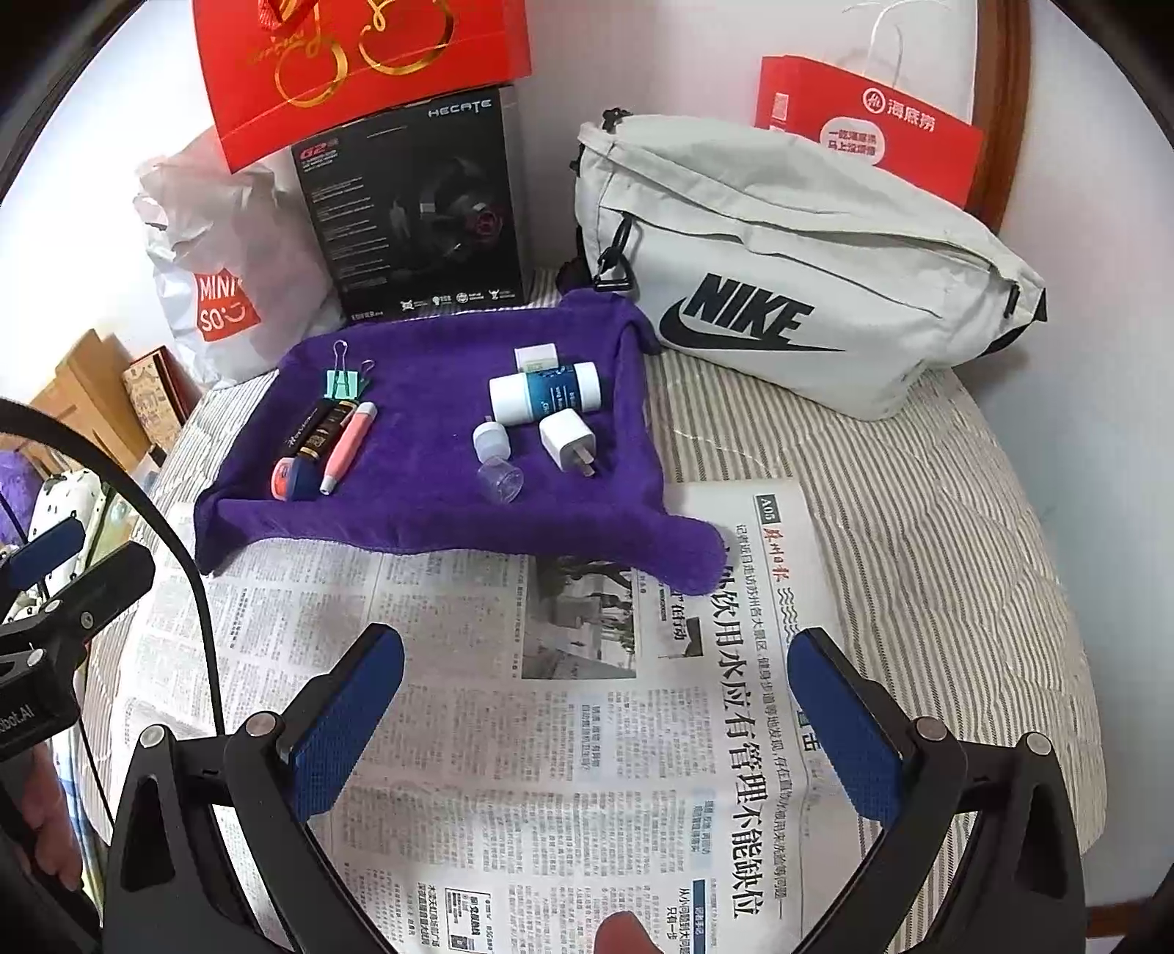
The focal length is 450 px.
| the white charger plug at <569, 439> est. width (cm) | 3 |
| spatial distance the towel at <425, 505> to the white charger plug at <569, 439> (cm) | 10 |
| measured depth of the black box at <413, 194> (cm) | 32 |
| the white charger plug at <569, 439> size along longest axis (cm) | 5 |
| depth at the newspaper at <593, 743> (cm) | 20 |
